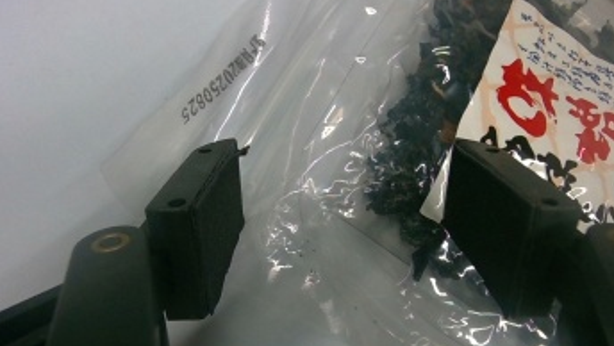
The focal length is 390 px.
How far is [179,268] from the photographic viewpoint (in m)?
0.071

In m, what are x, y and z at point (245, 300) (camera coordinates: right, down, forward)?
(-0.016, 0.034, 0.102)

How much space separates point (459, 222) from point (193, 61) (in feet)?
0.293

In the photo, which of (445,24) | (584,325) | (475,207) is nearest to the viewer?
(584,325)

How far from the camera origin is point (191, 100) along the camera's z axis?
115mm

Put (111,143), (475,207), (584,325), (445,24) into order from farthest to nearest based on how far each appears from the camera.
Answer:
1. (445,24)
2. (111,143)
3. (475,207)
4. (584,325)

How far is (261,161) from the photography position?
110 mm

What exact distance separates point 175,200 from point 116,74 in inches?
2.49

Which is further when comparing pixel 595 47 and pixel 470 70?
pixel 595 47

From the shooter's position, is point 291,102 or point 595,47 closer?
point 291,102

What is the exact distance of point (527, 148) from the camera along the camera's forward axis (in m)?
0.117

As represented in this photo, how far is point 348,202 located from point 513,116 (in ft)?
0.201

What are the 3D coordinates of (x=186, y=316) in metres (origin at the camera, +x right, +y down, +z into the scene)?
(-0.023, 0.028, 0.074)

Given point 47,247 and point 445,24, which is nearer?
point 47,247

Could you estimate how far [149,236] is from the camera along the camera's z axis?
0.070 meters

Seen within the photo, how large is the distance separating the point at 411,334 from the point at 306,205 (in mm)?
48

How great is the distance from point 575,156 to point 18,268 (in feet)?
0.521

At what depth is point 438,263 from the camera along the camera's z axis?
10.2 cm

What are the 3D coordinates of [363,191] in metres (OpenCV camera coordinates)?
(0.016, 0.005, 0.106)

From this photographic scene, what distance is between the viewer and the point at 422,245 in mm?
102

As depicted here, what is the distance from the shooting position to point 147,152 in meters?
0.109

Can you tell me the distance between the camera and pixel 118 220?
0.102m
